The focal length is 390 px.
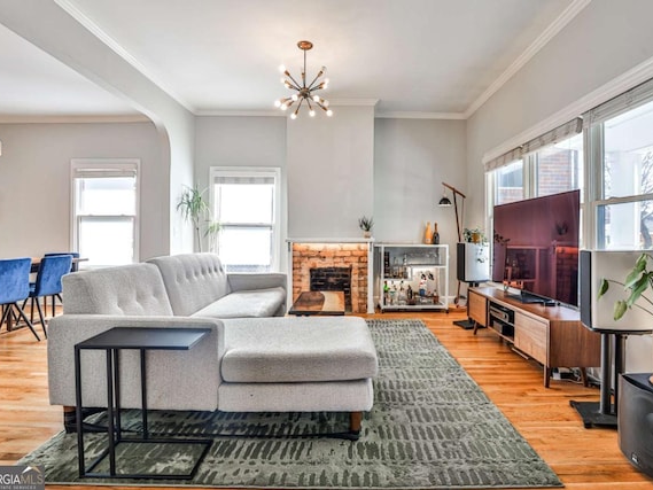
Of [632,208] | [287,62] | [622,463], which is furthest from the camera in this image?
[287,62]

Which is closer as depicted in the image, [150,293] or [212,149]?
[150,293]

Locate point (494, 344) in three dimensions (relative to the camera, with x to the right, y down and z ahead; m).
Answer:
(1.64, 0.97, 3.73)

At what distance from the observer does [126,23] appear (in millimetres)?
3410

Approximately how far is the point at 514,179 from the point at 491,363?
223cm

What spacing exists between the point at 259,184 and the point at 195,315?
3.02m

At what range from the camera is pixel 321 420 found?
2230 millimetres

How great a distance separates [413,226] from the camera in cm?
582

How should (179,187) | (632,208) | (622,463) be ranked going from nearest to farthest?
1. (622,463)
2. (632,208)
3. (179,187)

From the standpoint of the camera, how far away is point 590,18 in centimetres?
279

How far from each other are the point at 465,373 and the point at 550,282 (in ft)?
3.26

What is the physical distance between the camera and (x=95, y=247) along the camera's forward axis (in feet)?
19.0

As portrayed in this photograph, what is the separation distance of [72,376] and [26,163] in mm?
5121

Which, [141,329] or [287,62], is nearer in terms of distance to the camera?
[141,329]

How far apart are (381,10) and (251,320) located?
8.69ft

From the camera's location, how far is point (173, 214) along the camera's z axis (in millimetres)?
5160

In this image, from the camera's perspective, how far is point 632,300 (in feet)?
5.84

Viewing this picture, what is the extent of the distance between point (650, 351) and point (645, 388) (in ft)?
2.75

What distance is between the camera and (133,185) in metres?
5.74

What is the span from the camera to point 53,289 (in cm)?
438

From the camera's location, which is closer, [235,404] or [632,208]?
[235,404]

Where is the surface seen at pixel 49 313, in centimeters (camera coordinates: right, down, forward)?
(-369, 92, 530)

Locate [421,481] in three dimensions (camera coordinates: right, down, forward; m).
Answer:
(0.42, 1.04, 1.69)
